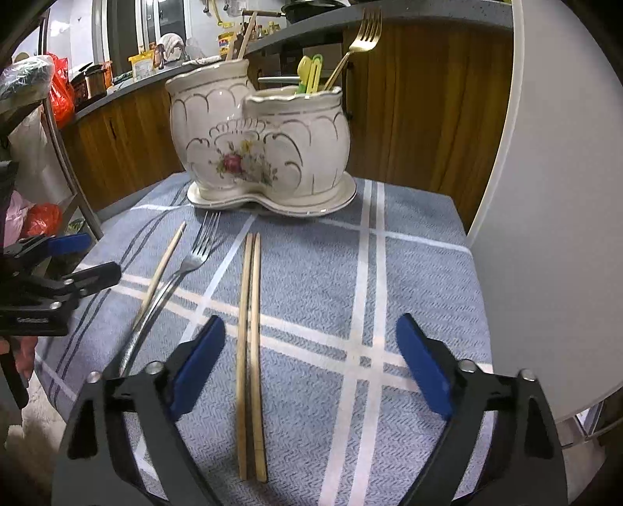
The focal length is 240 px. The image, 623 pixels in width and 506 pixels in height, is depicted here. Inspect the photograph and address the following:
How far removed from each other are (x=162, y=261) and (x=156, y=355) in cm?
9.5

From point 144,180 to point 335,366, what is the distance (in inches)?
65.12

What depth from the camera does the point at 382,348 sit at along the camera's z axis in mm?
136

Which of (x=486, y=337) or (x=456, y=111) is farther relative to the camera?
(x=456, y=111)

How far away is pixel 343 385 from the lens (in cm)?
12.1

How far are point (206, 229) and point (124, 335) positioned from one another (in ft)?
0.440

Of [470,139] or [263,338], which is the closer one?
[263,338]

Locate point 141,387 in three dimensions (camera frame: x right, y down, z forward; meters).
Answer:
(-0.054, 0.042, 0.054)

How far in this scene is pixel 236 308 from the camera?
0.535 ft

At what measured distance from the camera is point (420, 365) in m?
0.079

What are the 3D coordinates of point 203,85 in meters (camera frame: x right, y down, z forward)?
(-0.087, -0.140, 0.145)

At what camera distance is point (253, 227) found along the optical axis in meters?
0.226

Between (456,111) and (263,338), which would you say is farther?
(456,111)

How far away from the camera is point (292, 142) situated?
6.30 inches

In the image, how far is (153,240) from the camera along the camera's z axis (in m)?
0.222

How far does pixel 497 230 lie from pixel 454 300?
114 mm

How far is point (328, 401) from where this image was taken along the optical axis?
115 millimetres

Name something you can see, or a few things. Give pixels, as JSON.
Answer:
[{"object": "white round panel", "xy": [546, 195]}, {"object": "gold fork", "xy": [362, 35]}]
